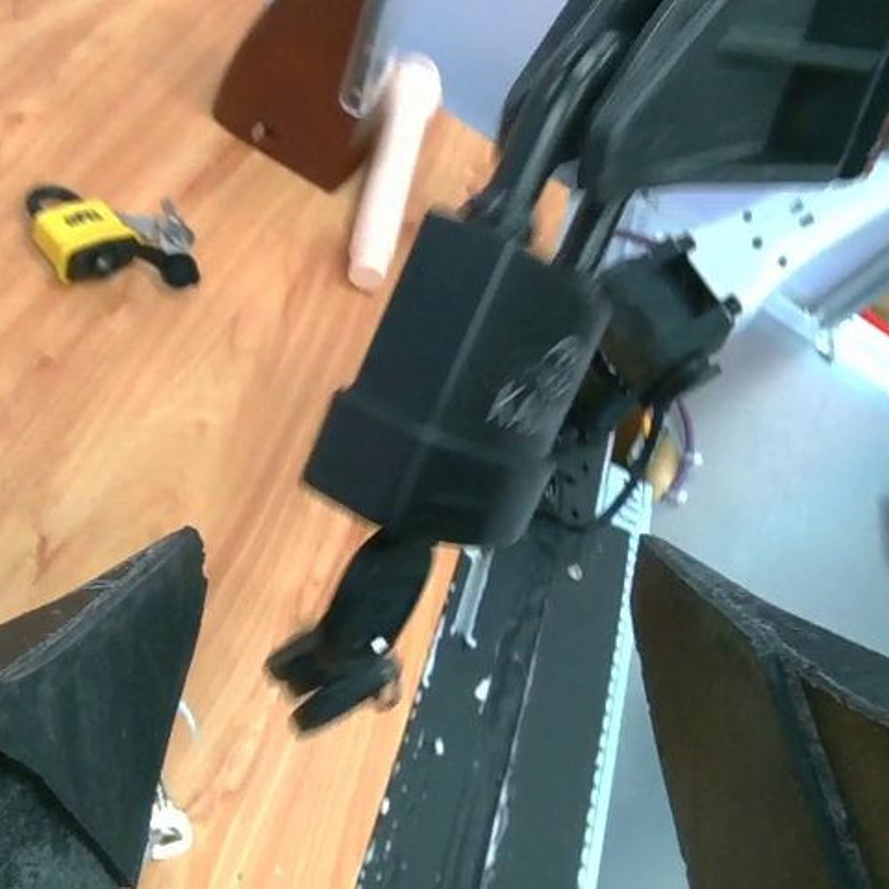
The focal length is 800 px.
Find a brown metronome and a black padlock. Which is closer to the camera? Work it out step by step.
Brown metronome: pixel (308, 65), depth ≈ 52.6 cm
Black padlock: pixel (434, 449), depth ≈ 11.2 cm
Depths: 11.2 < 52.6
Closer: black padlock
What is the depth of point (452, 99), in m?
0.764
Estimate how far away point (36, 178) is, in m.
0.486
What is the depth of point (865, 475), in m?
0.715
